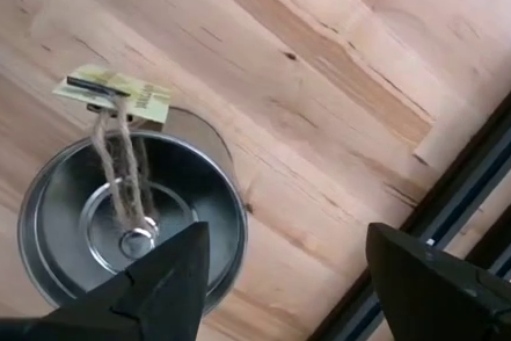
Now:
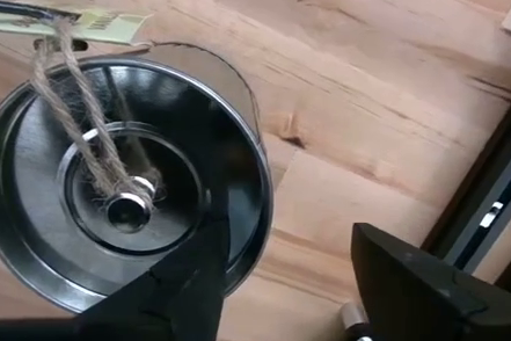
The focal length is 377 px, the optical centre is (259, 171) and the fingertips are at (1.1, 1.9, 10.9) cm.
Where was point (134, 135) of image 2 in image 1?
[147, 184]
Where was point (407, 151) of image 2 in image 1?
[332, 231]
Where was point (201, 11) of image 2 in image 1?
[195, 91]
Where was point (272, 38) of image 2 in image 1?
[245, 124]
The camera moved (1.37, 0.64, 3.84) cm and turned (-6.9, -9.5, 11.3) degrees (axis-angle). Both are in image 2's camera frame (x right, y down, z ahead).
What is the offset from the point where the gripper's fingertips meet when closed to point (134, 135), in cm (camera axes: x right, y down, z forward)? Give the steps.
Same point in image 1: (147, 184)
Lens distortion: small
Corrected for the turn = (147, 184) rotated by (6.9, 9.5, -11.3) degrees = (212, 154)
Parallax in x = 212 - 134 = 78 px
Pixels from centre = 212 - 259 = -47 px
Depth = (focal length * move right - pixels from centre * move ahead) / parallax = (377 * 1.37 - (-47) * 3.84) / 78 = (516.49 - (-180.48)) / 78 = 696.97 / 78 = 8.9 cm
Right of the camera = (x - centre x) * depth / focal length = (134 - 259) * 8.9 / 377 = -3.0 cm
Down from the camera = (y - centre y) * depth / focal length = (135 - 171) * 8.9 / 377 = -0.8 cm
Offset = (right, down, depth) - fingertips = (-3.0, -0.8, 8.9) - (1.1, 1.9, 10.9) = (-4.1, -2.7, -2.0) cm
Between the fingers? no
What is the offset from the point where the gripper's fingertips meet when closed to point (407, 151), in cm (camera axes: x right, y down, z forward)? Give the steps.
Same point in image 1: (332, 231)
Lens distortion: small
Corrected for the turn = (332, 231) rotated by (6.9, 9.5, -11.3) degrees = (405, 165)
Parallax in y = 165 - 151 = 14 px
Pixels from centre = 165 - 171 = -6 px
Depth = (focal length * move down - pixels from centre * move ahead) / parallax = (377 * 0.64 - (-6) * 3.84) / 14 = (241.28 - (-23.04)) / 14 = 264.32 / 14 = 18.9 cm
Right of the camera = (x - centre x) * depth / focal length = (407 - 259) * 18.9 / 377 = 7.4 cm
Down from the camera = (y - centre y) * depth / focal length = (151 - 171) * 18.9 / 377 = -1.0 cm
Offset = (right, down, depth) - fingertips = (7.4, -1.0, 18.9) - (1.1, 1.9, 10.9) = (6.3, -2.9, 8.0) cm
Between the fingers? no
